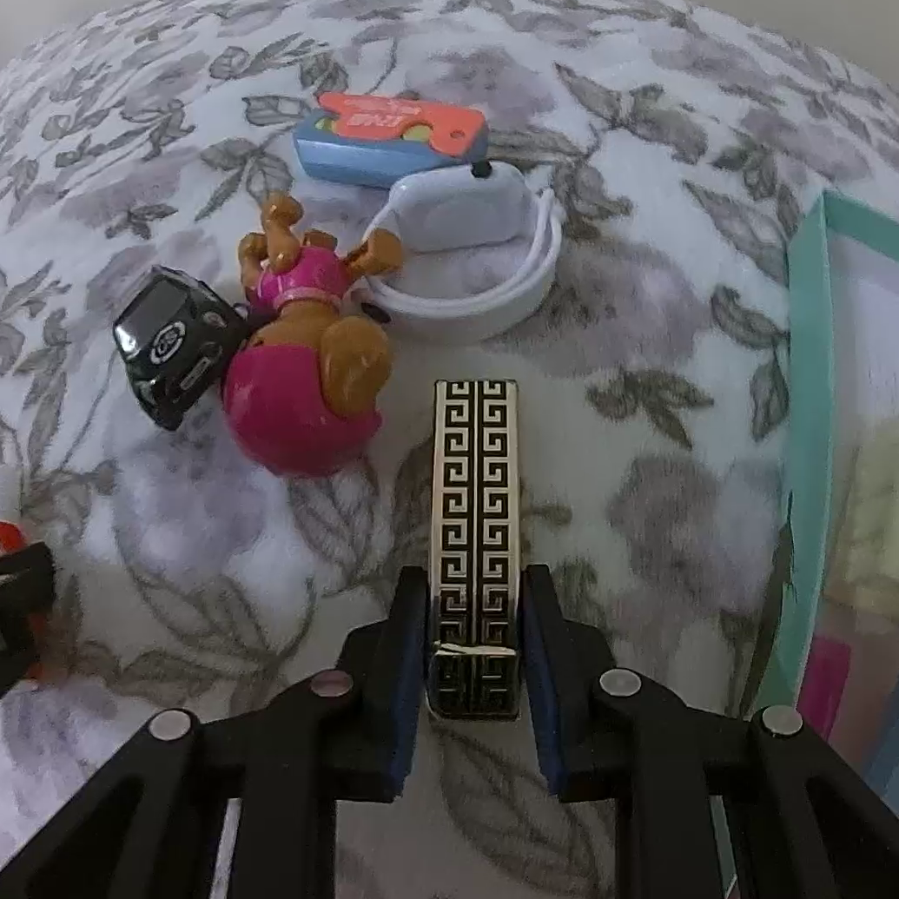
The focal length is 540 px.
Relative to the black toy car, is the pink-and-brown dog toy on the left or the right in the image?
Right.
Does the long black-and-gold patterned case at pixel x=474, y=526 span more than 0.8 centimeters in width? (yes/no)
Yes.
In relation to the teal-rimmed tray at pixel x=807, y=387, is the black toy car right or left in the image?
Left.
